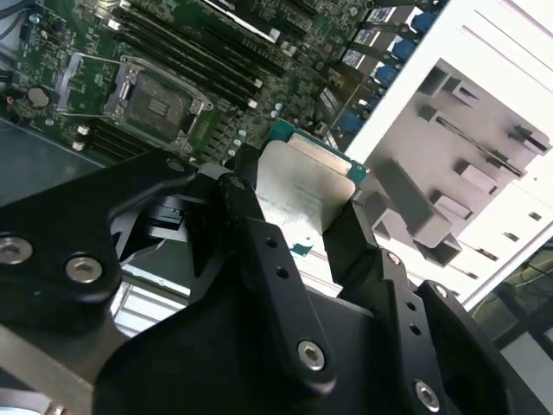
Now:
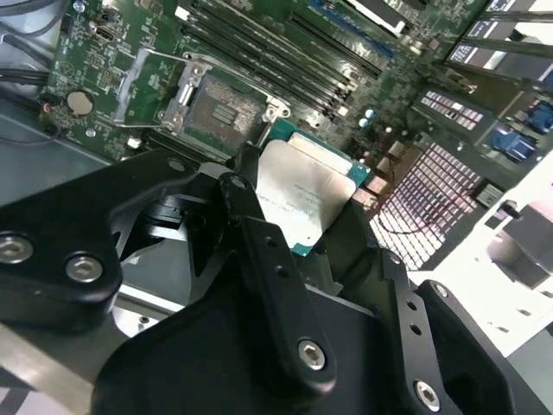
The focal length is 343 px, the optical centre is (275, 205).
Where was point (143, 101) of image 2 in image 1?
[91, 96]
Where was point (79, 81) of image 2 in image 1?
[37, 79]
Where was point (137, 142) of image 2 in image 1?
[85, 129]
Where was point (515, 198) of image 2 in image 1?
hidden
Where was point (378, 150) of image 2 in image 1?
hidden
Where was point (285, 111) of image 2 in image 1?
[209, 104]
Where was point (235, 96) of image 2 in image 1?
[165, 92]
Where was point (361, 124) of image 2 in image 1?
[273, 116]
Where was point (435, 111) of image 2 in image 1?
[324, 103]
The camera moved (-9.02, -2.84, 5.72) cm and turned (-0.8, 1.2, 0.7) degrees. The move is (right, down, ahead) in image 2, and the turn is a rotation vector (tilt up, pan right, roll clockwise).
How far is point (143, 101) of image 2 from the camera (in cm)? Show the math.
Same point in image 1: (91, 96)
Lens distortion: small
Corrected for the turn = (91, 96) rotated by (0.8, -1.2, -0.7) degrees = (79, 92)
Parallax in x = 79 − 143 = -64 px
Pixels from centre = 79 − 275 = -196 px
Depth = (focal length × move right − pixels from centre × move ahead) ÷ parallax = (343 × (-9.02) − (-196) × 5.72) ÷ (-64) = (-3093.86 − (-1121.12)) ÷ (-64) = -1972.74 ÷ (-64) = 30.8 cm
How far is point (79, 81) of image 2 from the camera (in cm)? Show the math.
Same point in image 1: (37, 79)
Lens distortion: small
Corrected for the turn = (37, 79) rotated by (0.8, -1.2, -0.7) degrees = (23, 75)
Parallax in x = 23 − 79 = -56 px
Pixels from centre = 23 − 275 = -252 px
Depth = (focal length × move right − pixels from centre × move ahead) ÷ parallax = (343 × (-9.02) − (-252) × 5.72) ÷ (-56) = (-3093.86 − (-1441.44)) ÷ (-56) = -1652.42 ÷ (-56) = 29.5 cm
